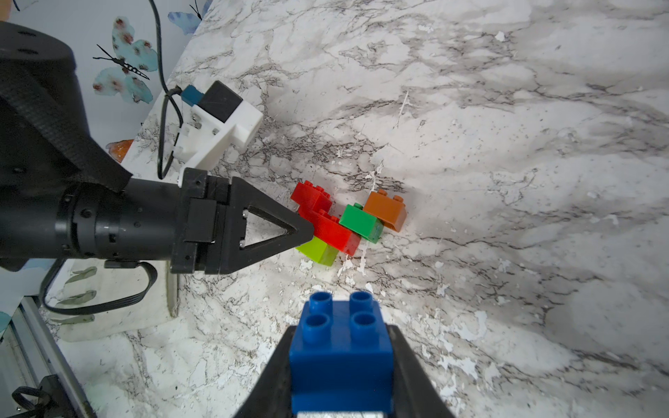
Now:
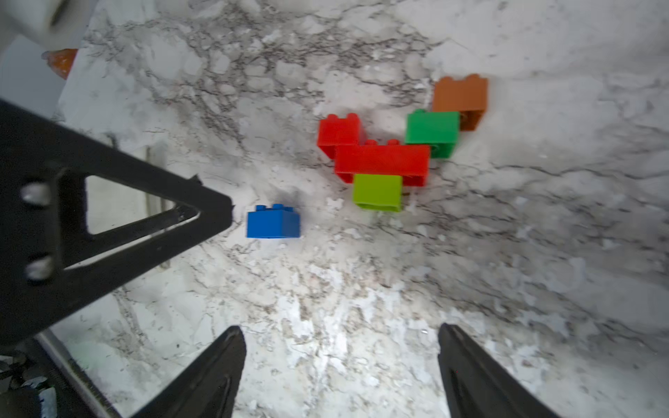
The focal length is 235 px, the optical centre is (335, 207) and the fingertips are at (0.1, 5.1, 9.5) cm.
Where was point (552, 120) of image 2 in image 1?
[458, 204]
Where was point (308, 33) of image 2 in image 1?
[294, 137]
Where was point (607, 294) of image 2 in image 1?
[503, 341]
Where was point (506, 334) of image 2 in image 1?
[432, 377]
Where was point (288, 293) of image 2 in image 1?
[267, 340]
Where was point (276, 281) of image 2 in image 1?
[258, 329]
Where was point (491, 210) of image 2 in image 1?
[418, 271]
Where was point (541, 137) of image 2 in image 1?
[451, 216]
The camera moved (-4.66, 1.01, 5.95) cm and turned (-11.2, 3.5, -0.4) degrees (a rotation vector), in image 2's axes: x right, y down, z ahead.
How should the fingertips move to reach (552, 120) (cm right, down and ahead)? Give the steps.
In image 1: (458, 204)
Lens distortion: small
With the camera's turn undone = (458, 204) rotated by (11.2, -3.5, 0.4) degrees = (443, 159)
Shift in x = 443 - 552 = -109 px
Pixels from centre = 443 - 335 = 108 px
Depth = (focal length × move right - pixels from centre × move ahead) / shift = (235 × (-4.66) - 108 × 5.95) / (-109) = (-1095.1 - 642.6) / (-109) = -1737.7 / (-109) = 15.9 cm
Right of the camera ≈ 14.7 cm
Down from the camera ≈ -5.6 cm
From the fingertips = (right, down, depth) - fingertips = (14.7, -5.6, 15.9) - (0.1, 5.1, 9.5) = (14.6, -10.7, 6.4) cm
Would the fingertips close on that exact spot? no
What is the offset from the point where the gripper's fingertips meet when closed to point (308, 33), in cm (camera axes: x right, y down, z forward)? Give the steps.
In image 1: (294, 137)
Lens distortion: small, but non-square pixels can throw off triangulation
Estimated depth ≈ 22.8 cm
Right of the camera ≈ -2.7 cm
Down from the camera ≈ -15.8 cm
From the fingertips = (right, down, depth) - fingertips = (-2.7, -15.8, 22.8) - (0.1, 5.1, 9.5) = (-2.8, -20.9, 13.3) cm
Would the fingertips close on that exact spot? no
